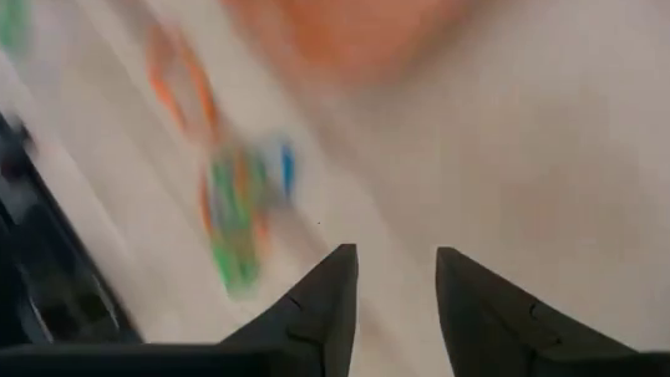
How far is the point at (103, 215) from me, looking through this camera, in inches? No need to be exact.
The camera is 13 in from the point at (103, 215).

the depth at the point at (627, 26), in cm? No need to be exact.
Roughly 16 cm from the viewpoint.

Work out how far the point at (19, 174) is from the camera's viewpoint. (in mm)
The camera is 364 mm from the point at (19, 174).

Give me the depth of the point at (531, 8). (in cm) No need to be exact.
Around 17 cm.

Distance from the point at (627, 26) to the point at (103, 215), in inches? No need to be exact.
Roughly 14 in in a straight line.

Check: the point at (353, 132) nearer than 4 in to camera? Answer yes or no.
No.

